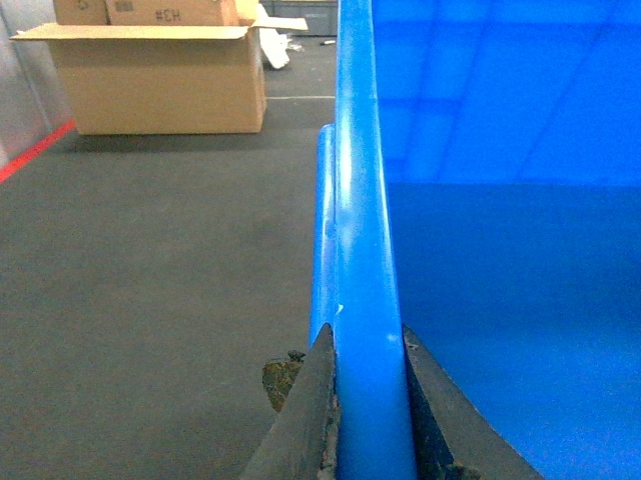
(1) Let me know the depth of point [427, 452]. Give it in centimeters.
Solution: Close to 8.1 centimeters.
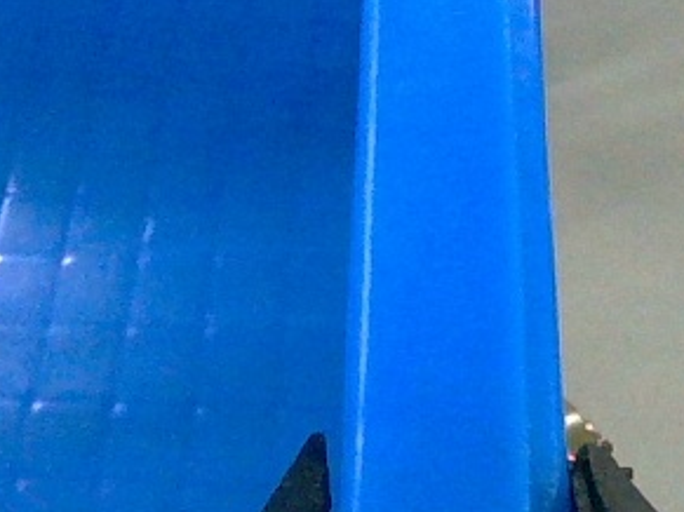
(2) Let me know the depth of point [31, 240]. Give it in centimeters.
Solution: Close to 27.0 centimeters.
